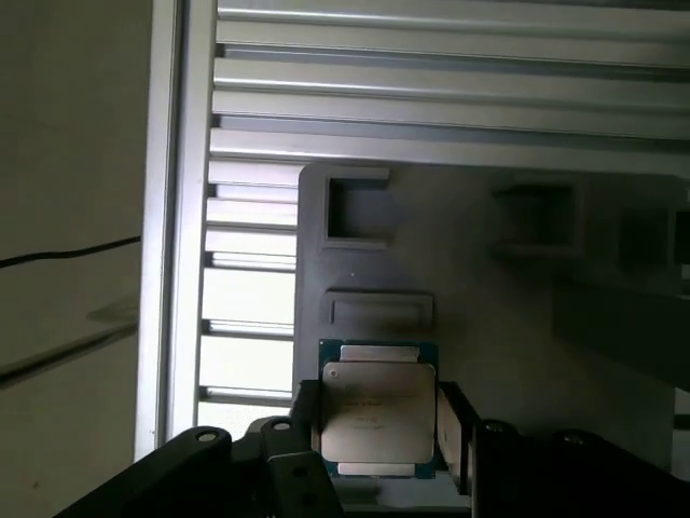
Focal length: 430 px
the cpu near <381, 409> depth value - 6.2in
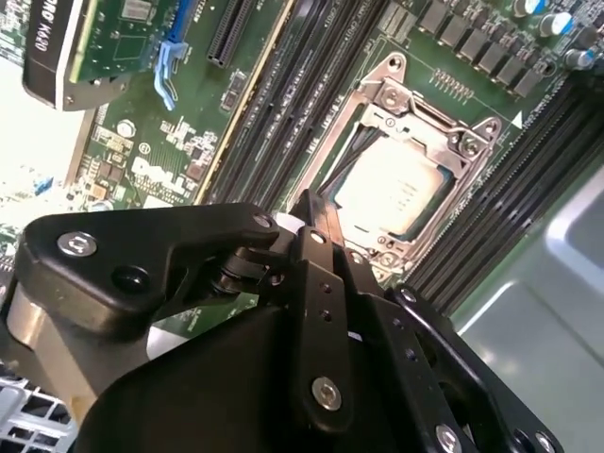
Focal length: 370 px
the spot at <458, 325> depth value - 8.7in
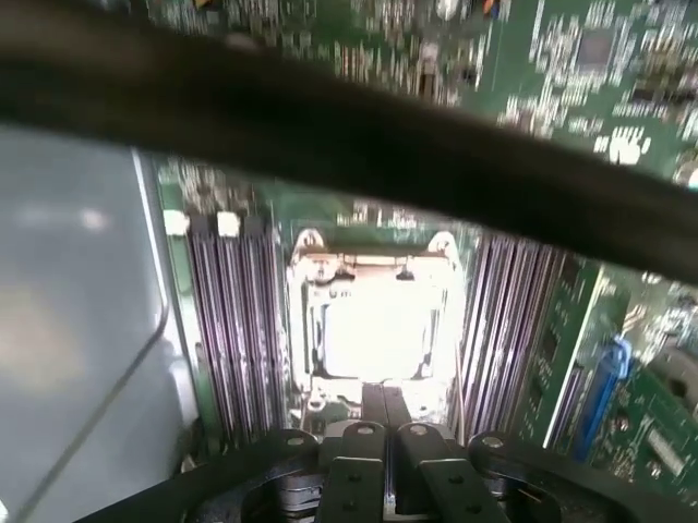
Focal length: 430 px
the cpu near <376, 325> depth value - 7.5in
